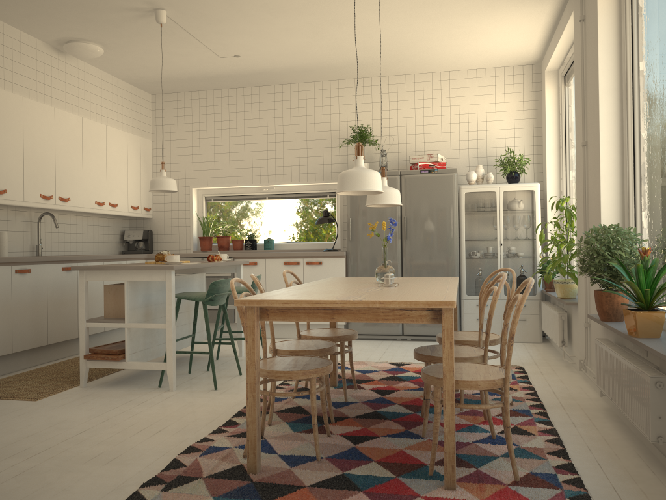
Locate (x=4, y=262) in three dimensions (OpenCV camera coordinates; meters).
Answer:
(-2.55, 0.13, 4.47)

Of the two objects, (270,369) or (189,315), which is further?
(189,315)

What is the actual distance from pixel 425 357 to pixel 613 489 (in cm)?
99

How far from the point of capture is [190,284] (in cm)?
500

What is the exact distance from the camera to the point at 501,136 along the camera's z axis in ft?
20.4

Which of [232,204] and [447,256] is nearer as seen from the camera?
[447,256]

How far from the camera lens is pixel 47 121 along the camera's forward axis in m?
5.32

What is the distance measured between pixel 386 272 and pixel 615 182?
1.66 metres

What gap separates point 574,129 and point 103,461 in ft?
15.4

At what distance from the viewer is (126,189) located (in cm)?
656

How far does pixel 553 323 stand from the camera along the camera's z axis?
4.94 meters

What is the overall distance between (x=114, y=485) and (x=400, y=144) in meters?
4.89

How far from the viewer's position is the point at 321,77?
21.4ft

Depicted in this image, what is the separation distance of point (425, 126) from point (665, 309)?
385cm

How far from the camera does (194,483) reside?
7.71 ft

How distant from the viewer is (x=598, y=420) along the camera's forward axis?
10.4 feet

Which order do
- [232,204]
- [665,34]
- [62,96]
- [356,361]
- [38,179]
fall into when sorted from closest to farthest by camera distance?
[665,34]
[356,361]
[38,179]
[62,96]
[232,204]

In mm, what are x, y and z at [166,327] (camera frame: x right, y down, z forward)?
(-1140, 558, 3957)

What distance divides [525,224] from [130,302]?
378 cm

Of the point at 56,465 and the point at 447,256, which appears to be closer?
the point at 56,465

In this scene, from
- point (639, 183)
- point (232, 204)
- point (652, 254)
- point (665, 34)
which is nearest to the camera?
point (665, 34)

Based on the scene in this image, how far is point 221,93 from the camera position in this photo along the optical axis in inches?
273

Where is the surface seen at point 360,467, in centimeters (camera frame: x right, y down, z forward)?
(12, 97, 252)
